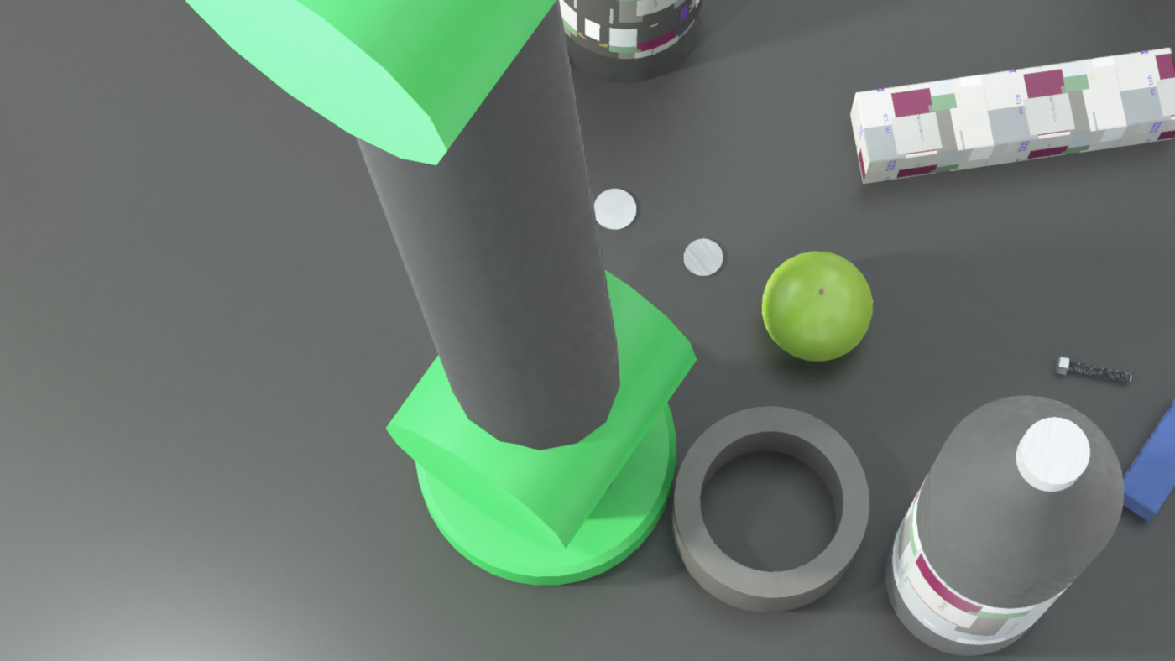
- d(the bottle at (1003,523), the bolt at (1089,370)): 1 ft
- additional distance the coin at (703,257) beyond the bottle at (1003,523): 1 ft
- deeper of the bolt at (1089,370) and point (1036,443): the bolt at (1089,370)
- camera-nearest of point (932,450) and point (394,201): point (394,201)
- point (815,418) depth (from camera): 5 ft
- depth to point (589,289): 4 ft
